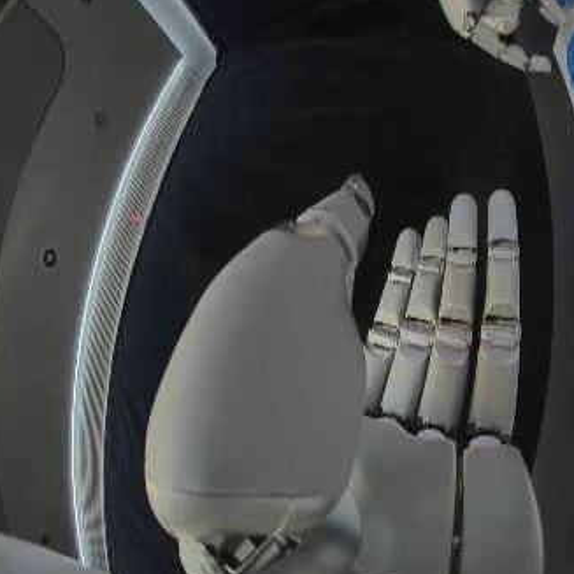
What's the extra depth of the point at (294,30) beyond the point at (334,69)?
by 21.3 centimetres
What's the extra depth of the point at (162,171) beyond the point at (213,176)?
by 18.3 centimetres
Any idea how far the point at (246,69) is from the point at (213,176)?
Around 62.9 centimetres, point to point.
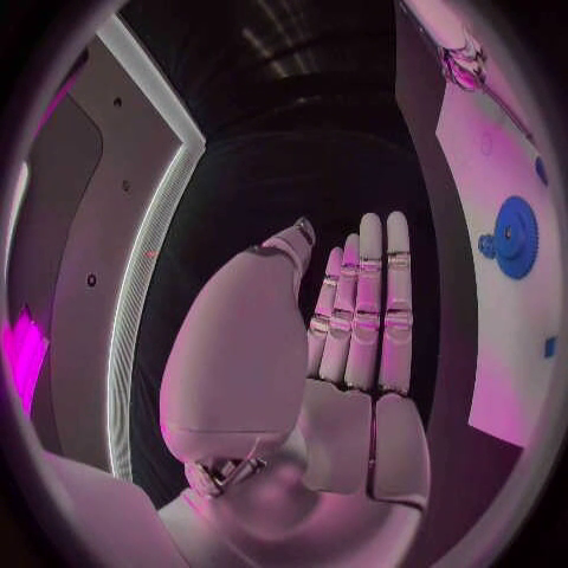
What's the extra depth of the point at (202,123) beyond the point at (215,220)?
by 29.8 centimetres
What's the extra depth of the point at (285,146) beyond the point at (161,343)?
by 20.4 centimetres
Any idea how far the point at (335,162) is from the point at (309,154)?
Around 16.8 centimetres, point to point.
